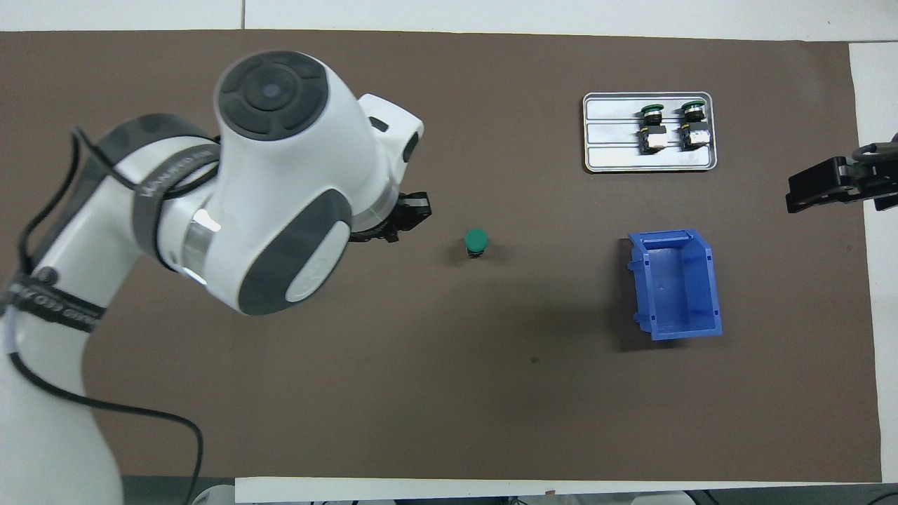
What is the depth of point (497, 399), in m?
0.832
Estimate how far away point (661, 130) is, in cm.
85.4
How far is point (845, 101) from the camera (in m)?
0.881
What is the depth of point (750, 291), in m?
0.848
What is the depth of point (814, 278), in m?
0.849
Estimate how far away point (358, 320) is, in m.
0.841
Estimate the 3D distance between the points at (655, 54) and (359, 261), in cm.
66.2
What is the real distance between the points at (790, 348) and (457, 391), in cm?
59.0
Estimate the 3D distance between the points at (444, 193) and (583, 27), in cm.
40.3
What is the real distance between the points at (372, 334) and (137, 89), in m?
0.622
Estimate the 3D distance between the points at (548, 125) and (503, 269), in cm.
27.7
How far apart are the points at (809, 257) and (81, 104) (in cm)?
133.7
